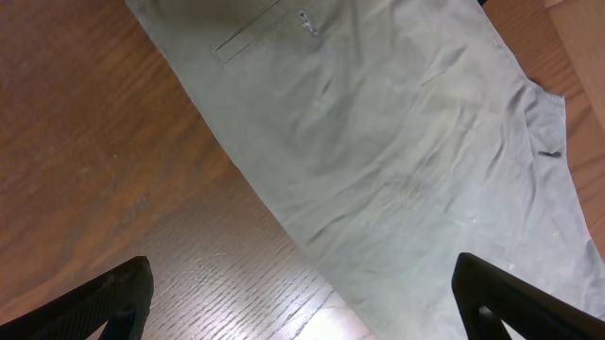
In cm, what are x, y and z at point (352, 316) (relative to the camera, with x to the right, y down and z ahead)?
(5.1, 14.3, 29.5)

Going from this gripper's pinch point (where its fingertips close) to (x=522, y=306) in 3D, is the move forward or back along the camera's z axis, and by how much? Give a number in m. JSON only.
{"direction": "back", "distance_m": 0.029}

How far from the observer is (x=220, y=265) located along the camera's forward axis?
0.265 m

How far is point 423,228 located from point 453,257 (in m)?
0.051

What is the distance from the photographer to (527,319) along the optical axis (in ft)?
0.206

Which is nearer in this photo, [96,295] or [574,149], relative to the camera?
[96,295]

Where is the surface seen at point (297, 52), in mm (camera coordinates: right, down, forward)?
(-2, -87, 228)

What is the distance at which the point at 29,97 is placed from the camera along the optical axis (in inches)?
8.82

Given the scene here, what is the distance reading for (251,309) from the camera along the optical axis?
27.4cm

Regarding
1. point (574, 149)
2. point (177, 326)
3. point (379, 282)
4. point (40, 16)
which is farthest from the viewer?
point (574, 149)

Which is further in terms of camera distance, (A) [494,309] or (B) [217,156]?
(B) [217,156]

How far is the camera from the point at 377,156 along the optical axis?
262 millimetres

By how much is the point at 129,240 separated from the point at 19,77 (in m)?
0.143

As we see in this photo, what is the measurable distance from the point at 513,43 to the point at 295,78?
243mm

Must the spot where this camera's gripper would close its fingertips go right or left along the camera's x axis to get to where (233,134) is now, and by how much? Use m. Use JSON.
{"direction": "left", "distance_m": 0.052}

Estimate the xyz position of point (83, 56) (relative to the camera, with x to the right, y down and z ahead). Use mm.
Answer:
(-163, -85, 229)

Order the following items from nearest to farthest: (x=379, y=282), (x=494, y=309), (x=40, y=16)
(x=494, y=309) < (x=40, y=16) < (x=379, y=282)

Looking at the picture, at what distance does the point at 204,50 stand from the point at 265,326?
239 mm

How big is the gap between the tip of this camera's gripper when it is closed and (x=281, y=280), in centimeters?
19.5

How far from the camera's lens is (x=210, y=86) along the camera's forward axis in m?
0.227

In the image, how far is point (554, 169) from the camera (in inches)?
12.80

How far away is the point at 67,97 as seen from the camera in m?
0.229

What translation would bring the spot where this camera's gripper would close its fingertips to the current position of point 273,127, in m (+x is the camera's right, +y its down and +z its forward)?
(-0.020, -0.067, 0.144)

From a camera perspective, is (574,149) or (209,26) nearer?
(209,26)

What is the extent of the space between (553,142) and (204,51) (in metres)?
0.351

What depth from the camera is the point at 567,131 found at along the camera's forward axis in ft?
1.098

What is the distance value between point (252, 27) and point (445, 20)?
0.532 feet
